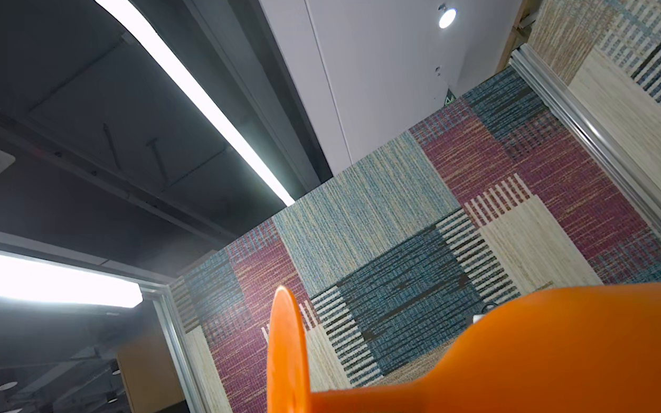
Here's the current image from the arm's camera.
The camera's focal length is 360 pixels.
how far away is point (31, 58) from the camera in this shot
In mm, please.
~2070 millimeters
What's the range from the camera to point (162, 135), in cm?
~296.0 centimeters
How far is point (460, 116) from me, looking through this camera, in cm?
~88.4 centimeters
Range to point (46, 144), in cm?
~191.8 centimeters
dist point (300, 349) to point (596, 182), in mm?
~900 millimeters
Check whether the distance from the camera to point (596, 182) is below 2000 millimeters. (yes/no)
Yes
